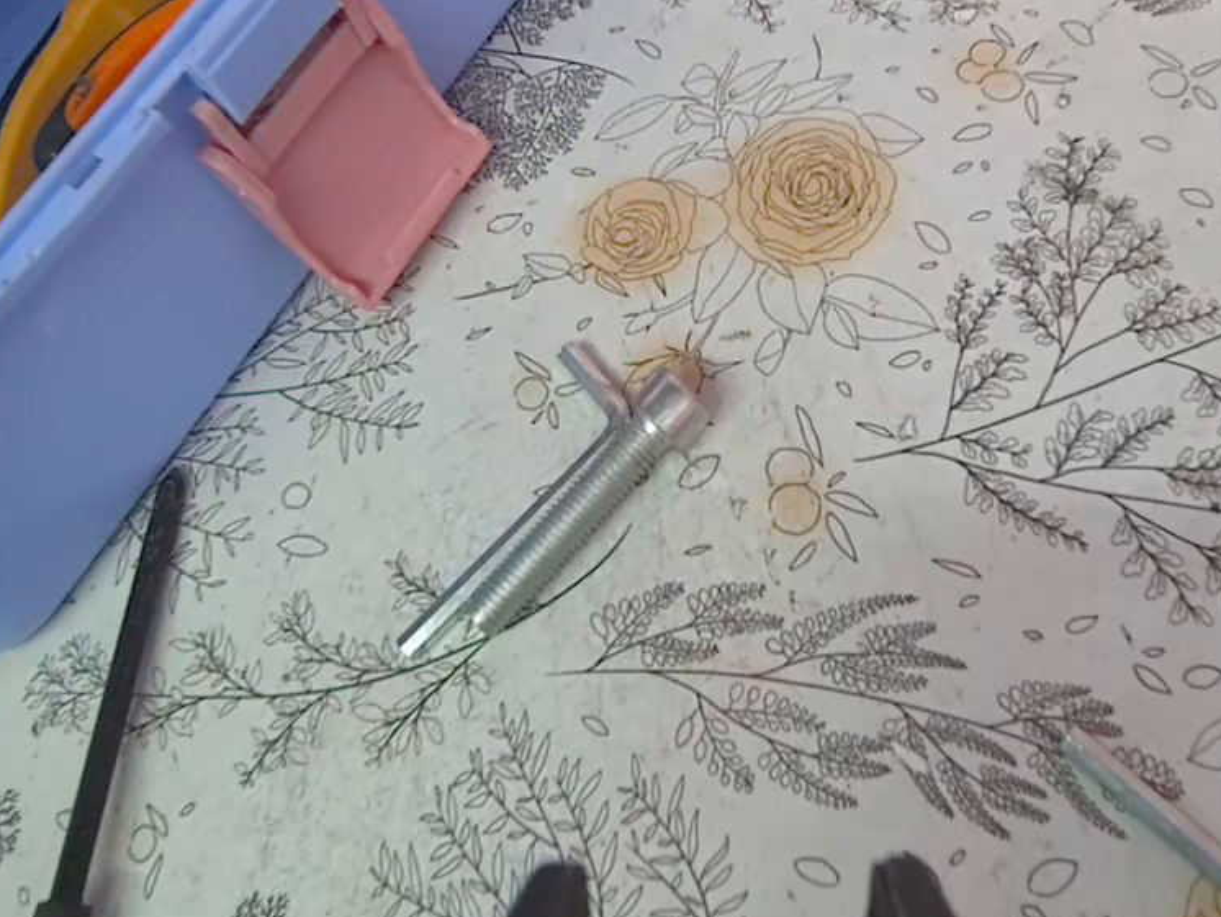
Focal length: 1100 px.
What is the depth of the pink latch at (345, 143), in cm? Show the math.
Real size ≈ 4.8 cm
Opposite edges: (271, 228), (416, 62)
Size in pixels = √((416 − 271)² + (228 − 62)²) = 220 px
Distance from the camera = focal length × real size ÷ size in pixels = 1100 × 4.8 ÷ 220 = 24.0 cm
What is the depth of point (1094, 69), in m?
0.258
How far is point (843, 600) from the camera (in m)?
0.212
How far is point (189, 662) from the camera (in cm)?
22.9
